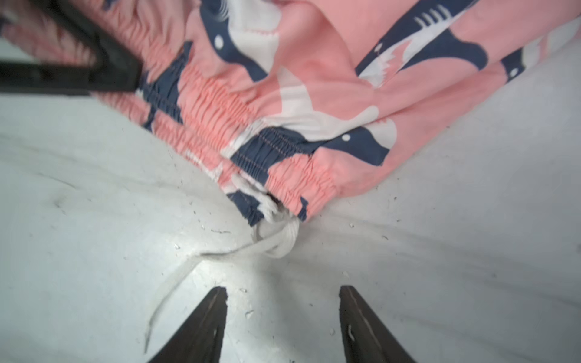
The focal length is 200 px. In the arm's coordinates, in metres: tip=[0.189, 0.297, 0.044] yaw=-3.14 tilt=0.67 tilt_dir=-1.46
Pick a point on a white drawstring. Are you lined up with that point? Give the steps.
White drawstring: at (276, 243)
Where the gripper would land, going straight down: (291, 280)
Error right in the image ≈ -0.009 m
Error up in the image ≈ 0.021 m
Image right, in the arm's axes = (cos(yaw), sin(yaw)) = (cos(-3.14), sin(-3.14)) = (-1.000, -0.002)
Image up, in the arm's axes = (-sin(yaw), cos(yaw)) = (0.002, -1.000)
Move = error right × image right + error up × image up = -0.009 × (-1.000, -0.002) + 0.021 × (0.002, -1.000) = (0.009, -0.021) m
Goal = tip + move = (0.189, 0.297) + (0.009, -0.021) = (0.198, 0.276) m
Length of the move = √(0.009² + (-0.021)²) = 0.023 m
Lined up (within 0.02 m)? 0.023 ≥ 0.02, so no
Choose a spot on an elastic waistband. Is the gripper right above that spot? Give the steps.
Elastic waistband: at (220, 103)
Where the gripper would land, going straight down: (291, 280)
Error right in the image ≈ -0.036 m
Error up in the image ≈ 0.091 m
Image right, in the arm's axes = (cos(yaw), sin(yaw)) = (cos(-3.14), sin(-3.14)) = (-1.000, -0.002)
Image up, in the arm's axes = (-sin(yaw), cos(yaw)) = (0.002, -1.000)
Move = error right × image right + error up × image up = -0.036 × (-1.000, -0.002) + 0.091 × (0.002, -1.000) = (0.036, -0.091) m
Goal = tip + move = (0.189, 0.297) + (0.036, -0.091) = (0.225, 0.206) m
Length of the move = √(0.036² + (-0.091)²) = 0.098 m
Lined up (within 0.02 m)? 0.098 ≥ 0.02, so no
